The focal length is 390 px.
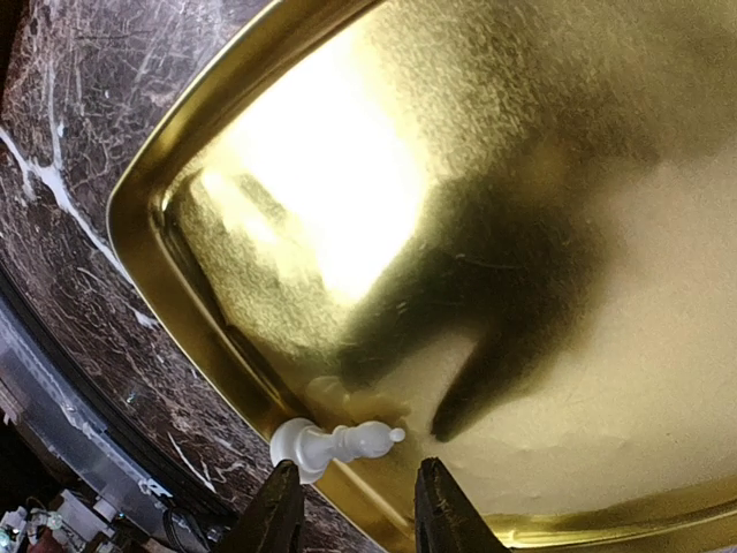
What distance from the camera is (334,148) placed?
0.219ft

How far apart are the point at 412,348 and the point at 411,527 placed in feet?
0.30

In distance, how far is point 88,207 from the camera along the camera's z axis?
0.10 m

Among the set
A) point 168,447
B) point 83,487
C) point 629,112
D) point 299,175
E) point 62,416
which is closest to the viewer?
point 629,112

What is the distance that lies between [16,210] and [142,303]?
0.09 metres

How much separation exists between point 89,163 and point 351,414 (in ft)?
0.35

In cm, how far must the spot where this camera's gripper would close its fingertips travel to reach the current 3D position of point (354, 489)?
3.0

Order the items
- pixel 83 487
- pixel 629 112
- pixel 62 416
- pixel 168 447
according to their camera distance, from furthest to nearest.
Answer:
pixel 83 487
pixel 62 416
pixel 168 447
pixel 629 112

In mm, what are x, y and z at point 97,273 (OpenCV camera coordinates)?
(-94, -1, 122)

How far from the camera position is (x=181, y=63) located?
0.07m

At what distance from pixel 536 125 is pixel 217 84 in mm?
55

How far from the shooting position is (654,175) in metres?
0.05

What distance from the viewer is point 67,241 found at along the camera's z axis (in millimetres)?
120

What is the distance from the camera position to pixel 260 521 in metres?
0.07

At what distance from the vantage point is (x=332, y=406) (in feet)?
0.35

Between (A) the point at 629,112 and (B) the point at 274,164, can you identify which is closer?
(A) the point at 629,112

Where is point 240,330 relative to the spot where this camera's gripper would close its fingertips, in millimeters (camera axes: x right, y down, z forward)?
(-32, -38, 8)

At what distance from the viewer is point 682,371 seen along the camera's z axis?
0.06 meters

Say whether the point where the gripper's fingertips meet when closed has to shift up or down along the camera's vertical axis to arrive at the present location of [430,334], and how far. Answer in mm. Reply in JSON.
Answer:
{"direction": "up", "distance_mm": 40}

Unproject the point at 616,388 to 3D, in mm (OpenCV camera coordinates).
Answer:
(57, 24, 72)

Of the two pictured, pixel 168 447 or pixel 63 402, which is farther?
pixel 63 402

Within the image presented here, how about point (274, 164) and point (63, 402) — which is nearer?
point (274, 164)

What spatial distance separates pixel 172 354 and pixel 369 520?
0.09 m

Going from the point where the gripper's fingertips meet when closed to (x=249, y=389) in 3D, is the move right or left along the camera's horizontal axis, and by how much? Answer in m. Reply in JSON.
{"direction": "left", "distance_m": 0.031}

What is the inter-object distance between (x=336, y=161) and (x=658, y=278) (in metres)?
0.06

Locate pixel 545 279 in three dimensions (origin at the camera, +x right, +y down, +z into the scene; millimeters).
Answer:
(34, 0, 66)

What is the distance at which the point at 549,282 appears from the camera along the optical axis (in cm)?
6.6
